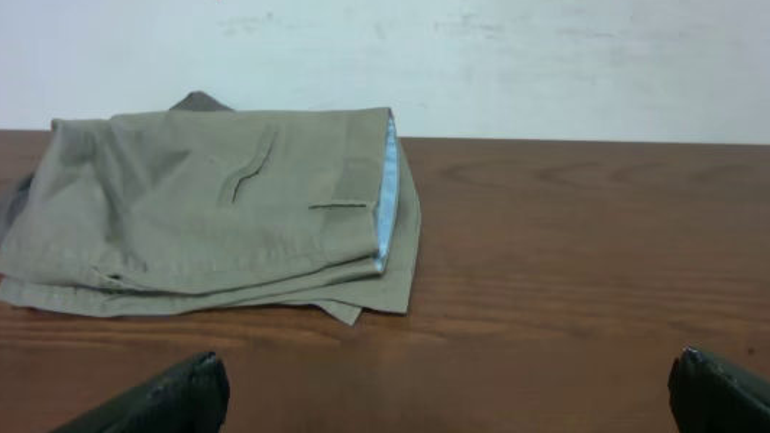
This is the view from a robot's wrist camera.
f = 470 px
Q: By how much, and which way, is the cloth at [230, 219] off to the side of the gripper? In millimeters, please.
A: left by 165
Q: how far is the cloth at [230, 219] in front of gripper along the direction its pointing
In millimeters, please. Just the number.
A: 241
